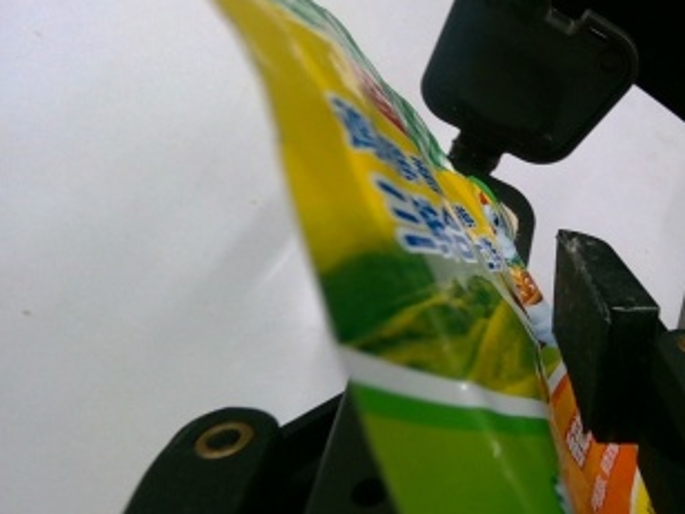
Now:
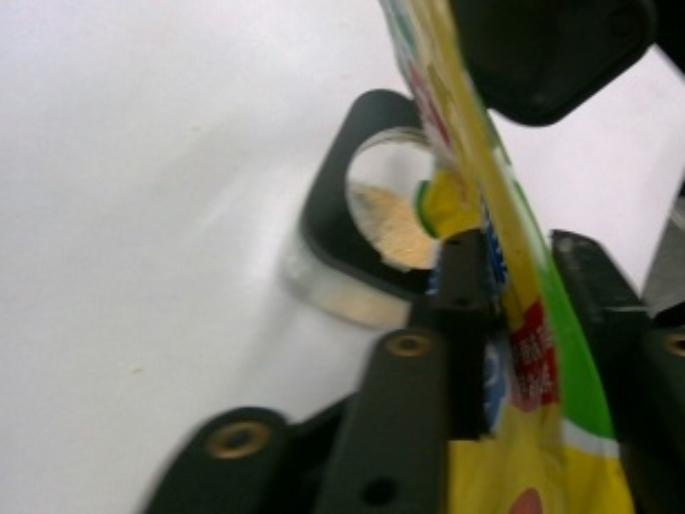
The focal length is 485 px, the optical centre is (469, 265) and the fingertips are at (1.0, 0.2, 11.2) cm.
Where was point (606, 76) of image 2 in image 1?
[603, 108]
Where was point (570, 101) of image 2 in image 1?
[576, 134]
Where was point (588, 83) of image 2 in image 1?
[589, 117]
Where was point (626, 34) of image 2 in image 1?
[613, 70]
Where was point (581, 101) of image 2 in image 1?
[586, 133]
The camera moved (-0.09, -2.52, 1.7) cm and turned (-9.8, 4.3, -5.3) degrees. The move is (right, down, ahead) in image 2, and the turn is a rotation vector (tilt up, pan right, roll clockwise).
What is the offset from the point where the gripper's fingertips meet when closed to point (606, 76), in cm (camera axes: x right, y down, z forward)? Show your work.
Match in image 1: (603, 108)
Lens distortion: small
With the camera's turn undone = (603, 108) rotated by (9.8, -4.3, 5.3) degrees = (591, 27)
Disparity in y = 27 - 76 = -49 px
Pixels from centre = 27 - 265 = -238 px
Depth = (focal length * move down - pixels from centre * move ahead) / disparity = (485 * (-2.52) - (-238) * 1.7) / (-49) = (-1222.2 - (-404.6)) / (-49) = -817.6 / (-49) = 16.7 cm
Right of the camera = (x - centre x) * depth / focal length = (606 - 469) * 16.7 / 485 = 4.7 cm
Down from the camera = (y - centre y) * depth / focal length = (76 - 265) * 16.7 / 485 = -6.5 cm
From the fingertips = (right, down, depth) - fingertips = (4.7, -6.5, 16.7) - (1.0, 0.2, 11.2) = (3.7, -6.7, 5.5) cm
Between the fingers? no
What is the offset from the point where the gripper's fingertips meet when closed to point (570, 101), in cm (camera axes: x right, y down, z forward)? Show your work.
Match in image 1: (576, 134)
Lens distortion: small
With the camera's turn undone = (576, 134) rotated by (9.8, -4.3, 5.3) degrees = (560, 52)
Disparity in y = 52 - 101 = -49 px
Pixels from centre = 52 - 265 = -213 px
Depth = (focal length * move down - pixels from centre * move ahead) / disparity = (485 * (-2.52) - (-213) * 1.7) / (-49) = (-1222.2 - (-362.1)) / (-49) = -860.1 / (-49) = 17.6 cm
Right of the camera = (x - centre x) * depth / focal length = (570 - 469) * 17.6 / 485 = 3.7 cm
Down from the camera = (y - centre y) * depth / focal length = (101 - 265) * 17.6 / 485 = -6.0 cm
From the fingertips = (right, down, depth) - fingertips = (3.7, -6.0, 17.6) - (1.0, 0.2, 11.2) = (2.7, -6.2, 6.4) cm
Between the fingers? no
